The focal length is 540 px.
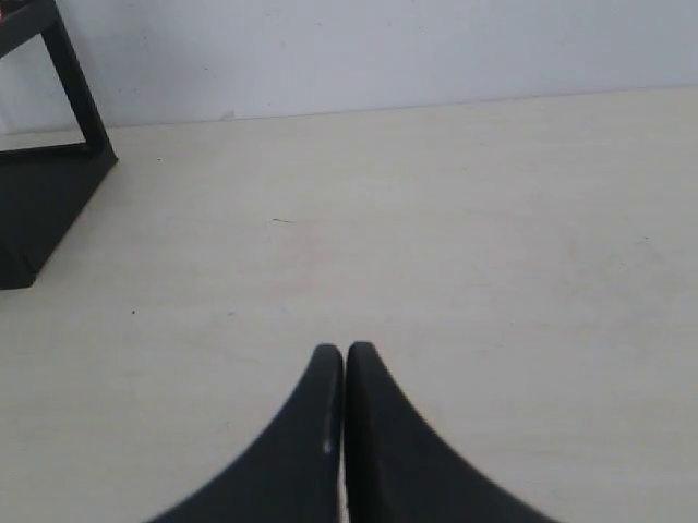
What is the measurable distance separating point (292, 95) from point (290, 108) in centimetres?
1.8

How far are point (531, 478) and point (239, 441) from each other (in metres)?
0.156

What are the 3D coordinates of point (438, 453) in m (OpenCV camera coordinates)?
(0.013, 0.030, 0.075)

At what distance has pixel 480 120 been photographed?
0.617m

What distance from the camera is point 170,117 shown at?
2.310ft

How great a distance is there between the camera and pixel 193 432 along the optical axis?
312 millimetres

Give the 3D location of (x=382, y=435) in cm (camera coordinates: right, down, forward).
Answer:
(0.5, 2.9, 8.0)

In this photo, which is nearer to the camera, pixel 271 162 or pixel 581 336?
pixel 581 336

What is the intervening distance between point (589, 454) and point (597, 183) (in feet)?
0.923

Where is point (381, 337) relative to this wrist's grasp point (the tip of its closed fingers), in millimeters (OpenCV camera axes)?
(23, 34, 238)

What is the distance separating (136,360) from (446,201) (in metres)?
0.286

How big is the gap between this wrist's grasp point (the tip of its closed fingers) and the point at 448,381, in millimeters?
219

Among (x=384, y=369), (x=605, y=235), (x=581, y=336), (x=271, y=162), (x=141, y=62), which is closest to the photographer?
(x=384, y=369)

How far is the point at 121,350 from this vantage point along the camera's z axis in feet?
1.223

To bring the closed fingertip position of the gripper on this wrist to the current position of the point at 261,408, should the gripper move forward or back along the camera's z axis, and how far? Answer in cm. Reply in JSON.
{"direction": "forward", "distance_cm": 20.1}

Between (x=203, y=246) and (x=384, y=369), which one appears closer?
(x=384, y=369)

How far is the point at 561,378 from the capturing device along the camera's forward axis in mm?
318

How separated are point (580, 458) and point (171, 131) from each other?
1.910 feet

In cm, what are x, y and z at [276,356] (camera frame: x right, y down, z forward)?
(-4.7, 7.7, 35.3)

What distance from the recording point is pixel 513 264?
406 millimetres

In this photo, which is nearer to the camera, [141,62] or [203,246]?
[203,246]

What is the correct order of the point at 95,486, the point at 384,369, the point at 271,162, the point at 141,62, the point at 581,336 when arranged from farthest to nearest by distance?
the point at 141,62, the point at 271,162, the point at 581,336, the point at 95,486, the point at 384,369

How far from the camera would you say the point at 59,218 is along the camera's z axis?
501 mm

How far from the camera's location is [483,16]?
60.1 centimetres

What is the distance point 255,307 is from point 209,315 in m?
0.033

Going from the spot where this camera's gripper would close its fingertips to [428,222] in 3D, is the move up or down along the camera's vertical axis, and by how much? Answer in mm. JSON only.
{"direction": "up", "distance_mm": 46}

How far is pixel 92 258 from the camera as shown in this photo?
1.534 ft
